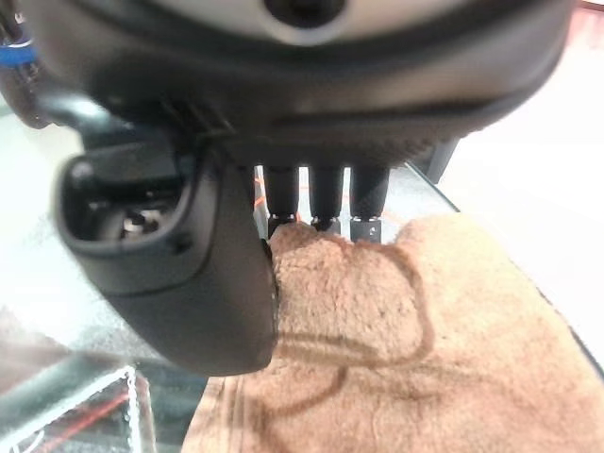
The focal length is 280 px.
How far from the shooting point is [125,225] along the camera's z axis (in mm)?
56

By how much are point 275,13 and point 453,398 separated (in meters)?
0.112

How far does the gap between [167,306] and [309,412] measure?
6.6 cm

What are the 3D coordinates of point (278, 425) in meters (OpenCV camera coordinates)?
(-0.008, 0.068, 0.102)

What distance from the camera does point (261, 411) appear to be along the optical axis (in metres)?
0.106

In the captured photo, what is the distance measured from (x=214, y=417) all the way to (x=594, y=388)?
0.442ft

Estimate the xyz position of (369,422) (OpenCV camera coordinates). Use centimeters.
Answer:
(2.2, 6.1, 9.3)

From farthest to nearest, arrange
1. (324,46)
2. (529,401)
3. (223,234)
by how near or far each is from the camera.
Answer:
(529,401), (223,234), (324,46)

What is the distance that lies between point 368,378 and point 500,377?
0.044 m

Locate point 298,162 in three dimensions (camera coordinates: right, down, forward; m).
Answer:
(-0.001, -0.019, 0.072)

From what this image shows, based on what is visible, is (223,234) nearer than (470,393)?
Yes

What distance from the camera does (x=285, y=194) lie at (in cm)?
12.2

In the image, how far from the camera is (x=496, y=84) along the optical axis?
0.158 ft

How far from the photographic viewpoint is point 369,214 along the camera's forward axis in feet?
0.422

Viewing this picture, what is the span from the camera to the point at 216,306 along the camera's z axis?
7.3cm

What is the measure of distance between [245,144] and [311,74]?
0.022m

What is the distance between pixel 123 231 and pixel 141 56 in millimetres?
31

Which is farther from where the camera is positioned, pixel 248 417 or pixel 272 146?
pixel 248 417

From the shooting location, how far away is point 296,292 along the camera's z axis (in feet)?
0.287

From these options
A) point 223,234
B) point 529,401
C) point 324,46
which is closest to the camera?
point 324,46

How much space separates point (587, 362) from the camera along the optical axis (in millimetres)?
97

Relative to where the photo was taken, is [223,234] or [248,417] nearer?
[223,234]

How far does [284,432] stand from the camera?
0.101 metres
